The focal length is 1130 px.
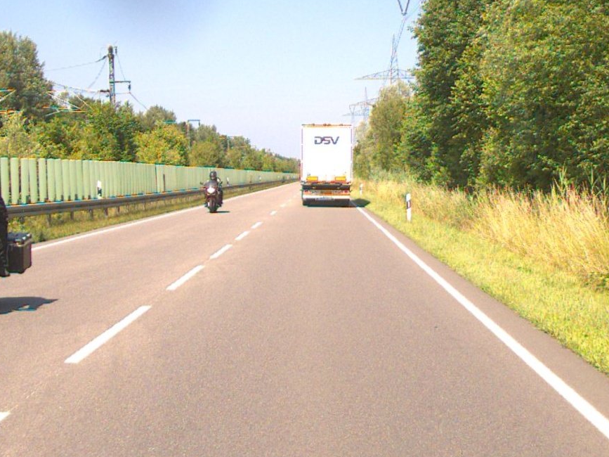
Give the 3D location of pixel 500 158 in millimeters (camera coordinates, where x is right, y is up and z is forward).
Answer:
(6380, 2162, 36608)

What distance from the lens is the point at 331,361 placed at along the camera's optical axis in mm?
9547

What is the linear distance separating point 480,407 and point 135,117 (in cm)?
5431

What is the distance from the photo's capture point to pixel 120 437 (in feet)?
22.1

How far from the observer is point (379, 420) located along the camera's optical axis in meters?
7.30

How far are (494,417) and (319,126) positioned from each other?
48418 mm

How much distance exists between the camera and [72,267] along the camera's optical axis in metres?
19.2

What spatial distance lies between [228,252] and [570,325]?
495 inches

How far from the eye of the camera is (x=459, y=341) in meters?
10.7

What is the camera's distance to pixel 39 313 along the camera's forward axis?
12864mm

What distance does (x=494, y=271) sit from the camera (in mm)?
17523

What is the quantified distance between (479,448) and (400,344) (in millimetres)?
4163

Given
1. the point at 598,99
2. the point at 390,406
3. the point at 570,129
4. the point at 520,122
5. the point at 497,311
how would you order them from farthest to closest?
the point at 520,122 > the point at 570,129 > the point at 598,99 > the point at 497,311 > the point at 390,406

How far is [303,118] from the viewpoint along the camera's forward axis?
182ft

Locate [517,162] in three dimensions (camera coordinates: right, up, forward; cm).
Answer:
(666, 197, 3519)

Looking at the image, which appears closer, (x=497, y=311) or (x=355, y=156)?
(x=497, y=311)

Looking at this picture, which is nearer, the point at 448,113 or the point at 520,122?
the point at 520,122

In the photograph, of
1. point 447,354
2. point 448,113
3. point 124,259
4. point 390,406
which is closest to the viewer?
point 390,406

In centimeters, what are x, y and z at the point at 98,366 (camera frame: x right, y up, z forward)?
(-166, -106, 932)

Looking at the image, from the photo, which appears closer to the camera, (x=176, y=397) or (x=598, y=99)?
(x=176, y=397)

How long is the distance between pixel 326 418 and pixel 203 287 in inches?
342

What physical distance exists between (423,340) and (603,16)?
17.2 metres

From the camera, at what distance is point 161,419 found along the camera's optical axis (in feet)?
23.9
